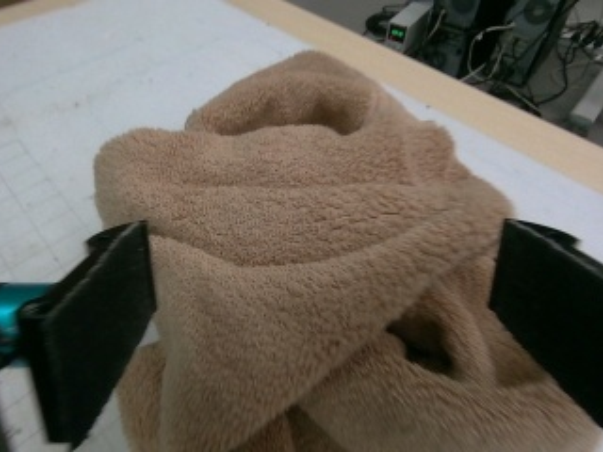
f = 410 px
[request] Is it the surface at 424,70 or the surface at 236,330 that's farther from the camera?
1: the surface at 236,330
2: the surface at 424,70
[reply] 2
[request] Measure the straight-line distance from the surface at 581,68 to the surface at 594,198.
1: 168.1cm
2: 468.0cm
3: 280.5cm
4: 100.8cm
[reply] 1
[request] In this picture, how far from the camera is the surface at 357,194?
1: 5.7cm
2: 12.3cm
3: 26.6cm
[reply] 2
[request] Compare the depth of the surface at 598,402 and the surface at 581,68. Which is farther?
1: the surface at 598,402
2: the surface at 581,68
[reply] 2
